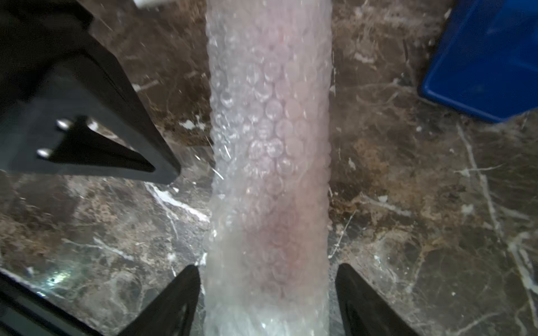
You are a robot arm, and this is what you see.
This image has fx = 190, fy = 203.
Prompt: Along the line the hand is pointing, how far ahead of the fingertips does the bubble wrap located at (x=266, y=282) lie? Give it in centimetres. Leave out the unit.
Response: 0.6

